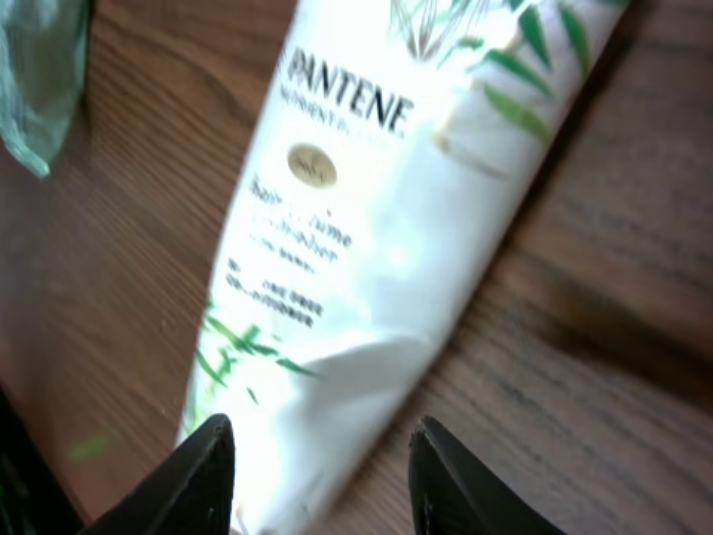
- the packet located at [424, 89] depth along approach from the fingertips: 22 millimeters
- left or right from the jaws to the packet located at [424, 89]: right
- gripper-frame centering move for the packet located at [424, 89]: right: 19 millimeters; up: 64 millimeters
